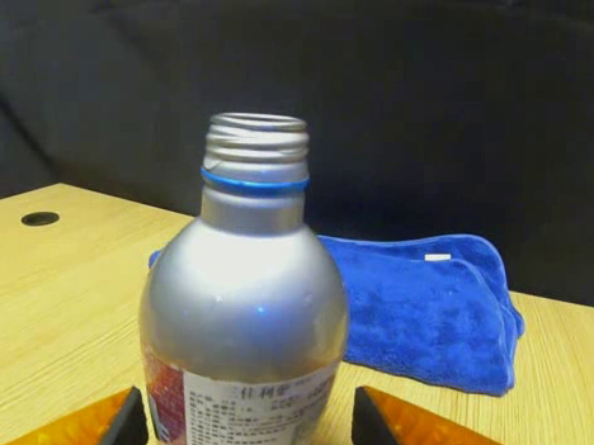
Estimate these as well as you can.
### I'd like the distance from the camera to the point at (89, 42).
About 0.441 m from the camera.

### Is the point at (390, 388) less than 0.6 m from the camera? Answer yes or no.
Yes

